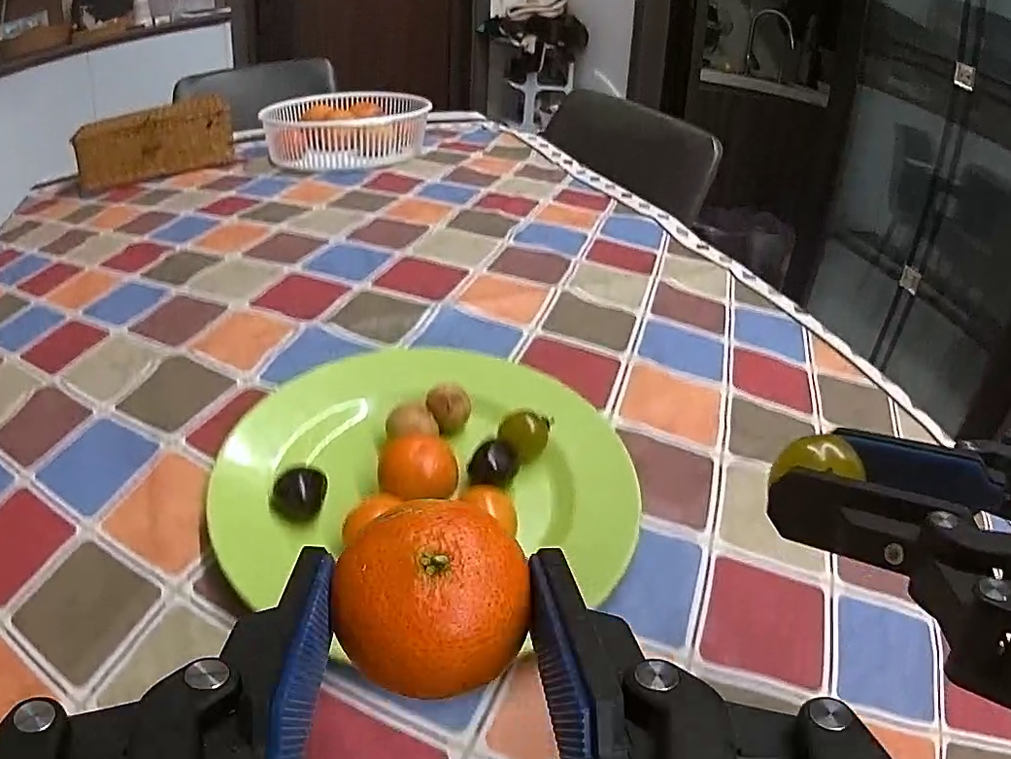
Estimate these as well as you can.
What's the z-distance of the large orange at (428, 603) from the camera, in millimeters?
Approx. 98 mm
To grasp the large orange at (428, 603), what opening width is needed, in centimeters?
Approx. 3.6 cm
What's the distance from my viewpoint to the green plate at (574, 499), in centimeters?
Approx. 29.7 cm
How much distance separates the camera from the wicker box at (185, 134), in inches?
Approx. 30.6 in
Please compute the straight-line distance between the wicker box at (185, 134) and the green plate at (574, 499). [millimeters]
Approx. 799 mm
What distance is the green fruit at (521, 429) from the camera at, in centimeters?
Approx. 31.6 cm
